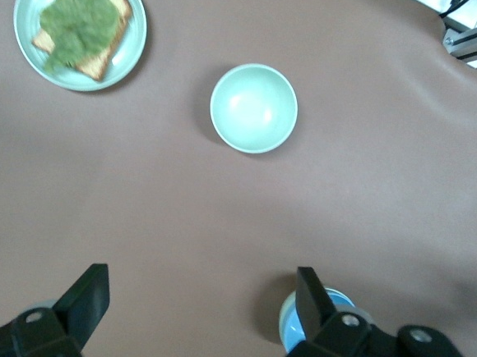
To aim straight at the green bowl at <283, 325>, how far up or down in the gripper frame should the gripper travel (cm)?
Down 22.8 cm
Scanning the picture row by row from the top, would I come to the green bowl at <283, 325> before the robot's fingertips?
No
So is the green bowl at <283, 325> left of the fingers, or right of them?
Right
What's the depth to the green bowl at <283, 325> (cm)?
51.0 cm
